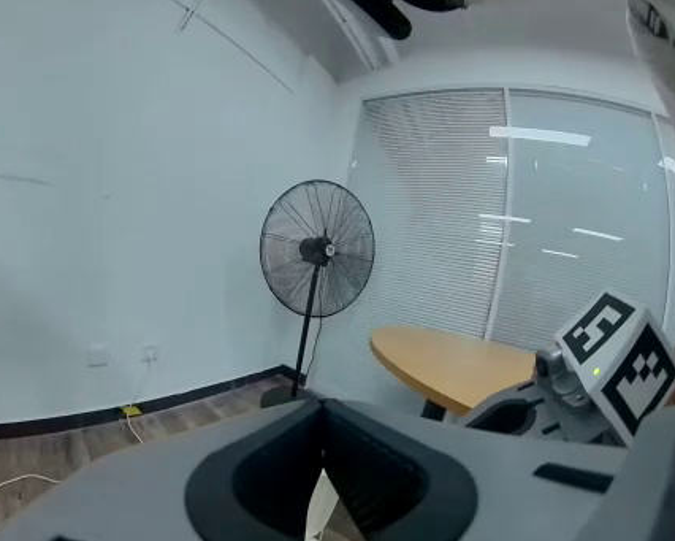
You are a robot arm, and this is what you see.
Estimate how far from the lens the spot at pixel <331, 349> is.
Approximately 179.2 cm.
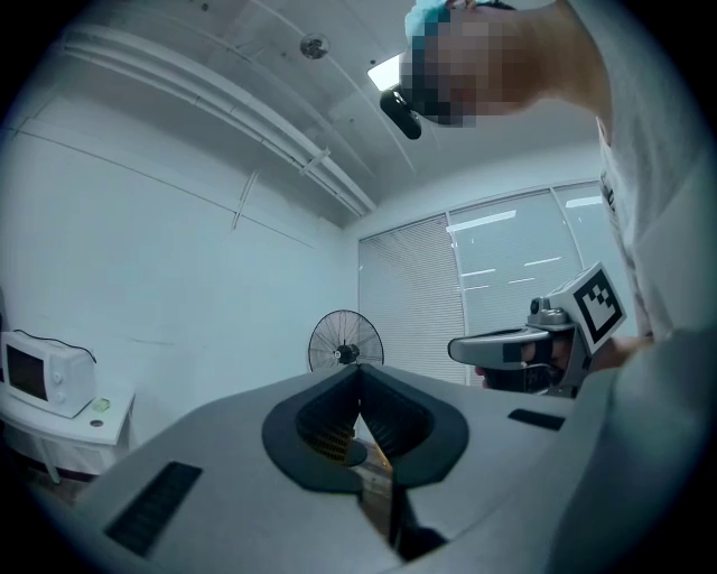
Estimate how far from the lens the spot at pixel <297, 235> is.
Approximately 180.9 cm.
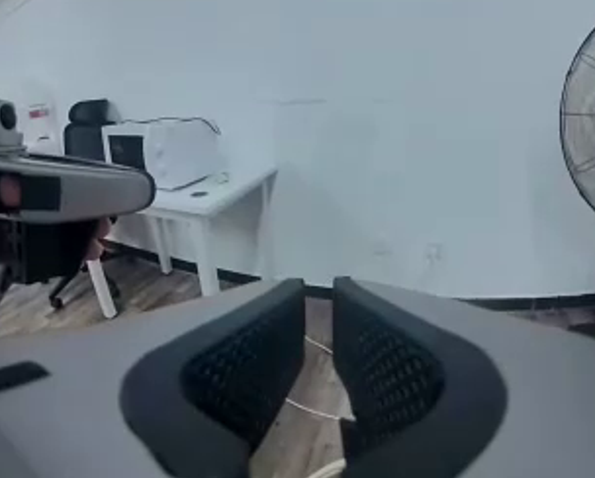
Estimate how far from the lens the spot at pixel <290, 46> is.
Approximately 120.3 cm.
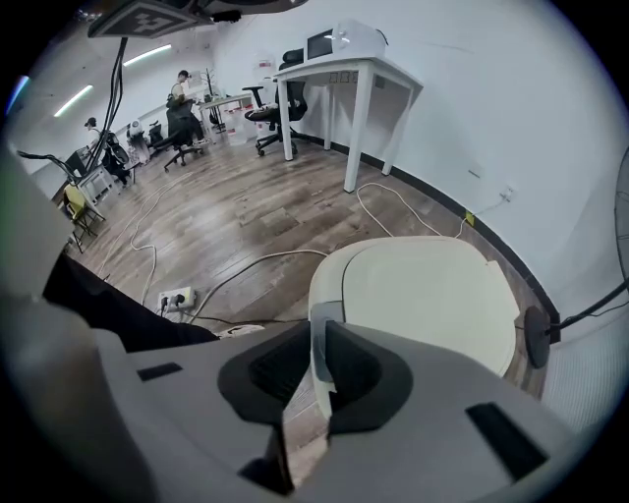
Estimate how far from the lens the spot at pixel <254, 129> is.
Approximately 191.1 cm.
